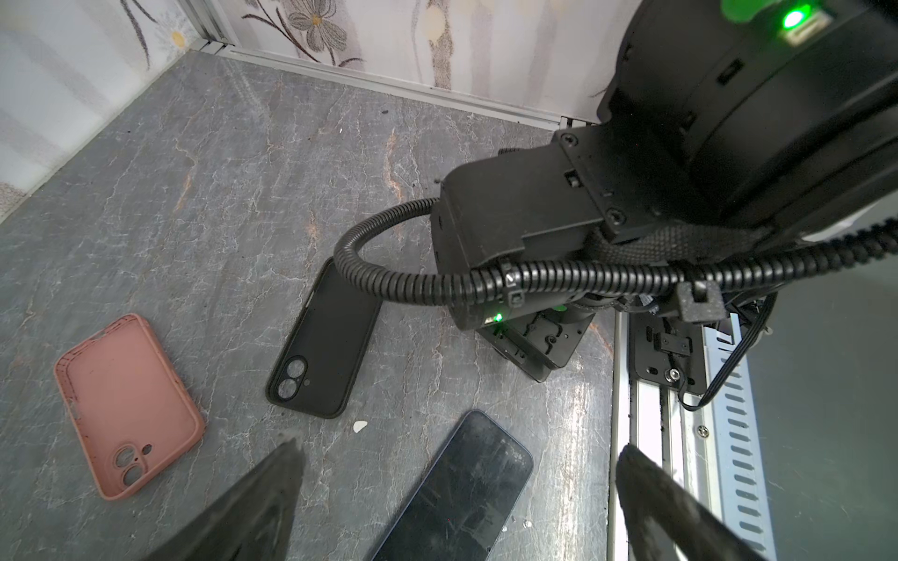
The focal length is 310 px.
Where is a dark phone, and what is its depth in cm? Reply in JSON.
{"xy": [453, 517], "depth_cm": 25.3}
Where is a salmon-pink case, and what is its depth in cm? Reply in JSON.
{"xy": [132, 410], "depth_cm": 28.0}
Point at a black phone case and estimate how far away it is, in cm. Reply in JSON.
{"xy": [304, 402], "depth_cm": 29.0}
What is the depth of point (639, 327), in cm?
32.3
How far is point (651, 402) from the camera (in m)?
0.302
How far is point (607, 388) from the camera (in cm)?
30.8
